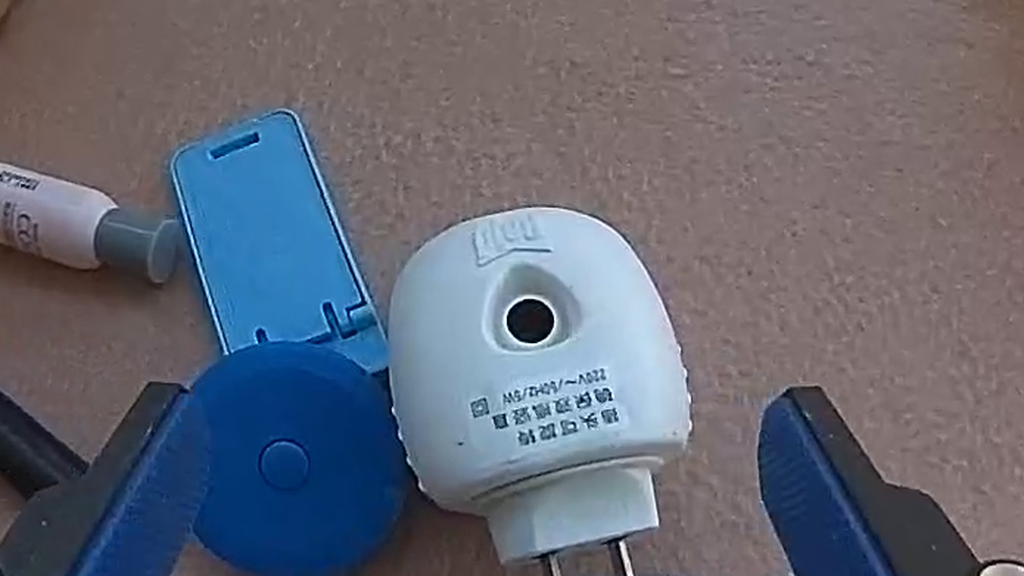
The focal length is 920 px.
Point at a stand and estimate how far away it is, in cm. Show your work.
Location: (262, 239)
Endpoints: (199, 286), (345, 230)
Span in the image = √((345 − 199)² + (286 − 230)²) = 156 px
True span ≈ 3.7 cm
Depth = focal length × true span / span in the image = 920 × 3.7 / 156 = 21.8 cm
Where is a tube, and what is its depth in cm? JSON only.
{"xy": [34, 217], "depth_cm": 20.2}
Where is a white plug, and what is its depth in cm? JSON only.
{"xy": [535, 371], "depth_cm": 14.5}
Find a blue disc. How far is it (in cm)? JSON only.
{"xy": [292, 467], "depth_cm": 17.0}
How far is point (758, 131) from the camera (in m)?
0.226
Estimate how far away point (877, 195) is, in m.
0.215
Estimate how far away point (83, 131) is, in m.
0.235
